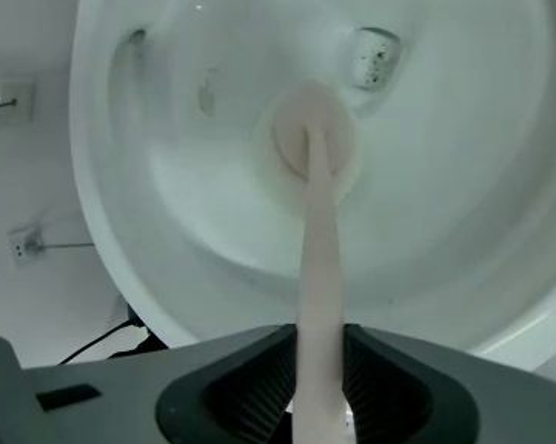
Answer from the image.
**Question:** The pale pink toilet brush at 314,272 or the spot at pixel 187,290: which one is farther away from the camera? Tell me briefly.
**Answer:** My answer is the spot at pixel 187,290.

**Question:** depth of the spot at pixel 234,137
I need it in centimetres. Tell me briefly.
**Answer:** 21.8 cm, roughly.

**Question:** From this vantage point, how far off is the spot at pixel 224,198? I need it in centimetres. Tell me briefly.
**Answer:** Roughly 21.5 cm.

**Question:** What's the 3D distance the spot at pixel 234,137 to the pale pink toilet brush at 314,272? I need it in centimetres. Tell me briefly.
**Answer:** It's about 15.8 cm.

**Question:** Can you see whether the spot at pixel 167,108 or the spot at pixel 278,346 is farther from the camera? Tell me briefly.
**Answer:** The more distant is the spot at pixel 167,108.

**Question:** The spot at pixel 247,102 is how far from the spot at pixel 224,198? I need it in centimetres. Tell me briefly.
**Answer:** About 9.7 cm, straight-line.

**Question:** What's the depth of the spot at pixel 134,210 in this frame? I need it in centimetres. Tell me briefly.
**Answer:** Roughly 18.3 cm from the viewpoint.

